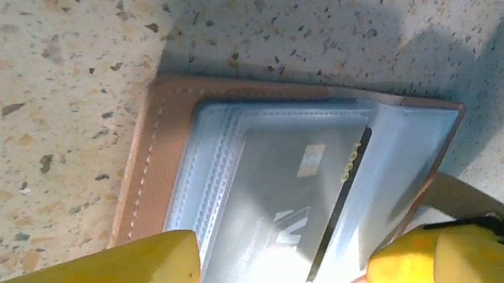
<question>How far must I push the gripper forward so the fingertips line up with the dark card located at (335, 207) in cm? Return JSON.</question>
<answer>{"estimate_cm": 4.9}</answer>
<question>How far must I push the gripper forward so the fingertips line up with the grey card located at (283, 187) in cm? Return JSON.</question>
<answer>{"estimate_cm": 3.0}</answer>
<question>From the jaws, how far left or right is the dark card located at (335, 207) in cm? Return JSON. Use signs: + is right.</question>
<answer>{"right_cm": 0.7}</answer>
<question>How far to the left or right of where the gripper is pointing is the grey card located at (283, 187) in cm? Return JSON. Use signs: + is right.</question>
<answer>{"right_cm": -1.0}</answer>
